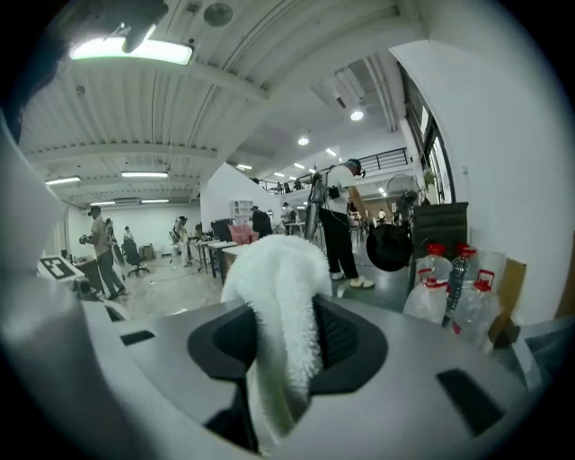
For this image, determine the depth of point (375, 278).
1.466m
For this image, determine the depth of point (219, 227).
3.671m
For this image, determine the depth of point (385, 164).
4.697m
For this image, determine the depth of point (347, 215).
1.516m
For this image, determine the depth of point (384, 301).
1.005m
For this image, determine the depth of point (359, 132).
4.860m
